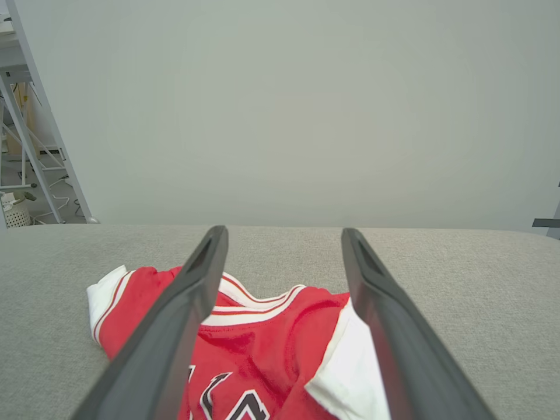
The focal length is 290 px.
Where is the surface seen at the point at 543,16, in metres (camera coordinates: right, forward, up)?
(0.425, 0.442, 0.313)

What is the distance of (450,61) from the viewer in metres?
0.498

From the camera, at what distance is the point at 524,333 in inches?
10.24

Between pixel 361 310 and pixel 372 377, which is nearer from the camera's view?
pixel 361 310

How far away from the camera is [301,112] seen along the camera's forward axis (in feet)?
1.926

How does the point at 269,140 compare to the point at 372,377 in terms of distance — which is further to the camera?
the point at 269,140

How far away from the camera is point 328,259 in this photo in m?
0.383

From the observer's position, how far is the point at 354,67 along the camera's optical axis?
20.93 inches

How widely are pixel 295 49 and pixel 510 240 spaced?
1.572ft

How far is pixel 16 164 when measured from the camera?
216.9cm

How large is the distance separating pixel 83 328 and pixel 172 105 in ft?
1.633

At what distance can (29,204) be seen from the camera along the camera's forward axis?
159.9 centimetres

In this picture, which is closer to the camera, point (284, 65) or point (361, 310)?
point (361, 310)

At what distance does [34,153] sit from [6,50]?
61.7 centimetres

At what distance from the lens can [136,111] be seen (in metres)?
0.659

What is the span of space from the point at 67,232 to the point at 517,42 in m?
0.846

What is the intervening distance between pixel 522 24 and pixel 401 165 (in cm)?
29.5

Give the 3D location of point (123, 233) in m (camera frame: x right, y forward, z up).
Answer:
(-0.271, 0.490, -0.040)

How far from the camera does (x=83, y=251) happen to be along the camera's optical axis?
0.433 m

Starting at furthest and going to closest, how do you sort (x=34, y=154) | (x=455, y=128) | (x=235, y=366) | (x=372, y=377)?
(x=34, y=154) → (x=455, y=128) → (x=235, y=366) → (x=372, y=377)

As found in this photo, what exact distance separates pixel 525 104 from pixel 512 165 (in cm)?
11.5

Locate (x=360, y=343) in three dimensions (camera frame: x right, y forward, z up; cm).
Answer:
(5.5, 19.6, -9.1)

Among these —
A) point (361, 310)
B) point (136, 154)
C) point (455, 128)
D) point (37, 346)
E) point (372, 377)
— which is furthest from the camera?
point (136, 154)
